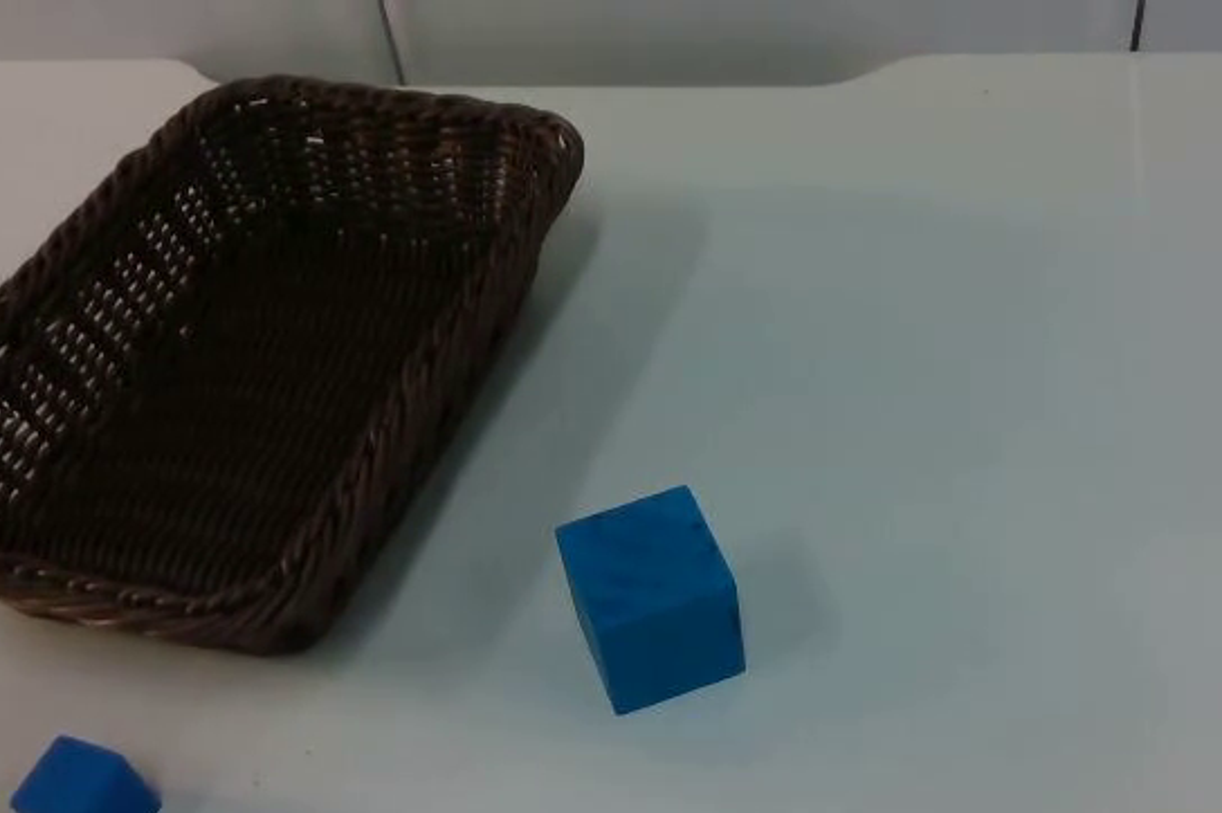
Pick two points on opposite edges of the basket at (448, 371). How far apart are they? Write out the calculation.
True span: about 18.5 cm
Edge pixels: (34, 255), (451, 433)
Span in pixels = sqrt((451 - 34)^2 + (433 - 255)^2) = 453 px
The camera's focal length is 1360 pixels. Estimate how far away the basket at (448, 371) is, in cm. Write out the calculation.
Depth = focal length * true span / span in pixels = 1360 * 18.5 / 453 = 55.5 cm
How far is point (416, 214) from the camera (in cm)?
63.9
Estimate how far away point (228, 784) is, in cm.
47.2
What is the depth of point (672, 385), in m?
0.582
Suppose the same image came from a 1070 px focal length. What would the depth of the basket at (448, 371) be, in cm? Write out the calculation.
Depth = focal length * true span / span in pixels = 1070 * 18.5 / 453 = 43.7 cm
